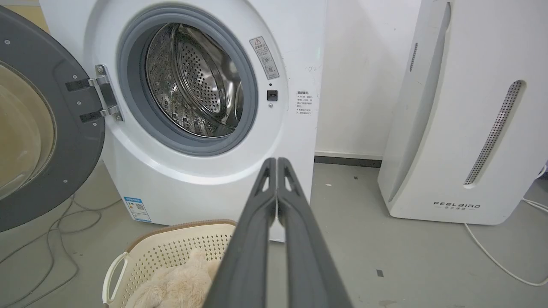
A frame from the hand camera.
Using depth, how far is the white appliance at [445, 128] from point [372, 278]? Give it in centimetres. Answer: Just about 45.3 cm.
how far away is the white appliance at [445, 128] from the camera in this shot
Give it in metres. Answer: Close to 0.543 m.
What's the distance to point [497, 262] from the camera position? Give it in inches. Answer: 23.3 in from the camera.
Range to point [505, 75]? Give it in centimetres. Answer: Estimated at 45.7 cm.
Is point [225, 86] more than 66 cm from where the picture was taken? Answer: Yes
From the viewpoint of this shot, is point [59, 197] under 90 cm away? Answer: Yes
